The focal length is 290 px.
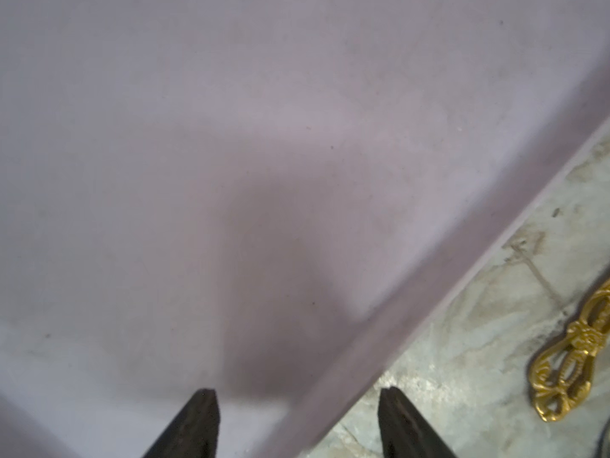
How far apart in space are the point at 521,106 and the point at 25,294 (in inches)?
7.53

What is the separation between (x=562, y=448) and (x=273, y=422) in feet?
0.388

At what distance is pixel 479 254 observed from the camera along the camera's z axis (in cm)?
10.6

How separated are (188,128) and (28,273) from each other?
0.078 m

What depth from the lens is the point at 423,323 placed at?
0.353 feet

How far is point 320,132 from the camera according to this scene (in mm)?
102

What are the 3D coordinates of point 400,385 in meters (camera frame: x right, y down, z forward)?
(0.037, 0.057, 0.110)

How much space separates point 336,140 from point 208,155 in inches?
1.81

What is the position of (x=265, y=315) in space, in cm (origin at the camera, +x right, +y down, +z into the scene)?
(-1.5, 3.1, 10.9)

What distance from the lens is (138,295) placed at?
10.7 cm

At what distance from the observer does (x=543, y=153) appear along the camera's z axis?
0.103 metres

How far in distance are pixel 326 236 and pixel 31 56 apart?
11.7 cm

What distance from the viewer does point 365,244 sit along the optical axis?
0.106 m

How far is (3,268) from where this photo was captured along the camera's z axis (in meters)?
0.104

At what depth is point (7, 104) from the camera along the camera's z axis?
0.324 ft

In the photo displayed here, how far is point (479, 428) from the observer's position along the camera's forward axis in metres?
0.112

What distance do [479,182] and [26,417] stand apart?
193mm

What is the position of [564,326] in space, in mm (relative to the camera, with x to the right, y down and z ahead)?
(100, 36, 110)
